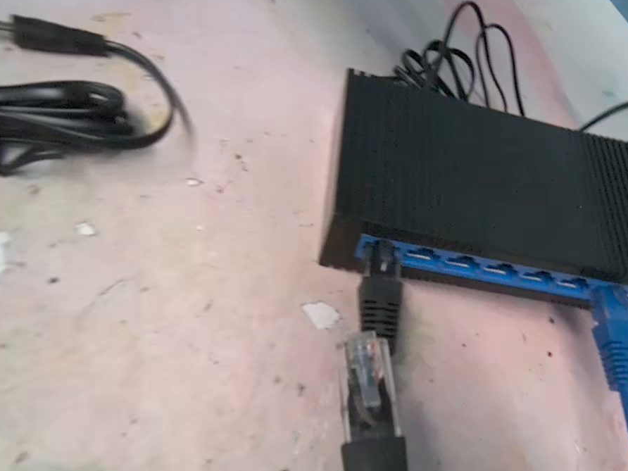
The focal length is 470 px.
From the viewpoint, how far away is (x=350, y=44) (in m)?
0.242

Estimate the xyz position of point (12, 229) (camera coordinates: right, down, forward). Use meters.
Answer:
(-0.082, -0.001, 0.144)

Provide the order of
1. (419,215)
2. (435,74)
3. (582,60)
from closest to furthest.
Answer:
(419,215) < (435,74) < (582,60)

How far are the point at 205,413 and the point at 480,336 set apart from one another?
0.106 meters

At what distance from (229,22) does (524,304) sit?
0.556 feet

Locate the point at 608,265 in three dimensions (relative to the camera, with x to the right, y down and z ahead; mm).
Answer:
(105, 10, 157)

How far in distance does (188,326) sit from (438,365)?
8.6cm

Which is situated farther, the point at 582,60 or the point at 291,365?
the point at 582,60

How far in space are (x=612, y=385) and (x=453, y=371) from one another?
0.176 feet

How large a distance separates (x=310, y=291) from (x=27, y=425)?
0.084 metres

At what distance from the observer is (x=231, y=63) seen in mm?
206

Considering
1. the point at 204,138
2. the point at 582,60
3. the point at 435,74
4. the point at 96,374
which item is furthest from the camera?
the point at 582,60

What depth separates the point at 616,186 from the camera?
179mm

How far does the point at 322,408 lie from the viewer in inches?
5.65

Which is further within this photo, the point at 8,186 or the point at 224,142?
the point at 224,142

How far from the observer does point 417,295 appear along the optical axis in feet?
0.584

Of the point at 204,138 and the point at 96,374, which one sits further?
the point at 204,138

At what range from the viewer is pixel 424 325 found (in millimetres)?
172

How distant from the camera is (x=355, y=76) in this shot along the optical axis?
7.24 inches

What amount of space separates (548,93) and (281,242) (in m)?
0.217

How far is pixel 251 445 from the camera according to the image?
13.2 cm

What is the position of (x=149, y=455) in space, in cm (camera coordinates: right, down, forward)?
(-4.1, 5.3, 12.4)

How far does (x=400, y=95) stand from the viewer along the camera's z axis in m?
0.183
